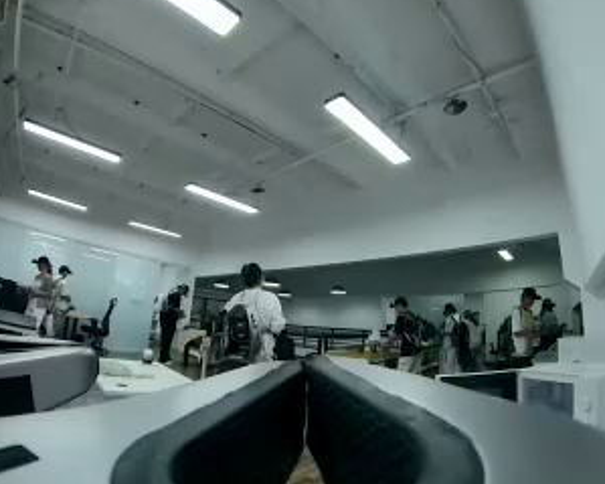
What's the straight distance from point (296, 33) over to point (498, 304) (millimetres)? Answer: 5786mm
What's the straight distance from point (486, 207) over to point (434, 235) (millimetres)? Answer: 761mm
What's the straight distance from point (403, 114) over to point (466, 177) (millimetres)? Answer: 1661mm
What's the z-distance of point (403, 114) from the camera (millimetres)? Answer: 2514mm
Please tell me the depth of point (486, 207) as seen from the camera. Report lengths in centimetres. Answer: 336.5cm
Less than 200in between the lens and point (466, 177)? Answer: yes
